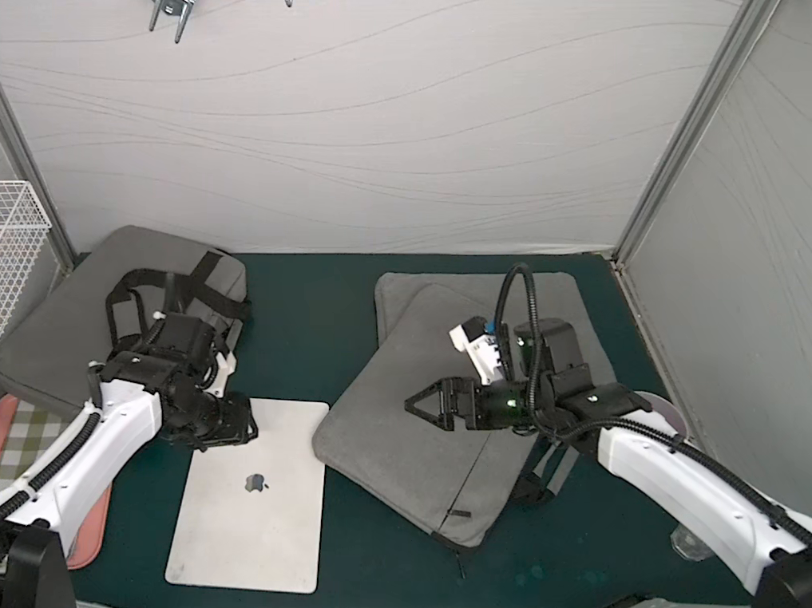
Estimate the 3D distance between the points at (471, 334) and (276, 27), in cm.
54.9
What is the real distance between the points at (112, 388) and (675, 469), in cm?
53.1
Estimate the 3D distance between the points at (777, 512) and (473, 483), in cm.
44.9
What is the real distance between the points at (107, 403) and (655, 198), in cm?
106.8
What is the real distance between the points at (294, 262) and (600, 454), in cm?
68.4
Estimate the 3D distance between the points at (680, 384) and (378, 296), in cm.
59.0
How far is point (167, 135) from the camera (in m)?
1.043
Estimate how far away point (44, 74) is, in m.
0.948
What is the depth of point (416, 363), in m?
1.021
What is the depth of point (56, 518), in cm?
44.7
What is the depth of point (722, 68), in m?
0.931
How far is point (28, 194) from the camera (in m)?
0.775
